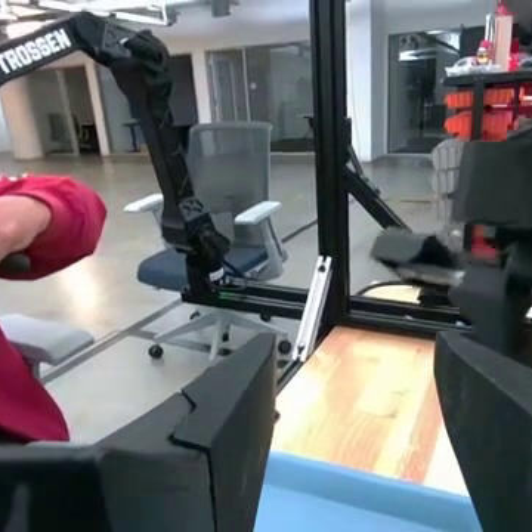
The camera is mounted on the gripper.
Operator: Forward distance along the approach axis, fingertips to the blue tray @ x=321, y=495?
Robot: Estimated 22.2cm.
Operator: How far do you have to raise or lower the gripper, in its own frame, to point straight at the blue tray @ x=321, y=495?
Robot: Shift 27.4cm down.
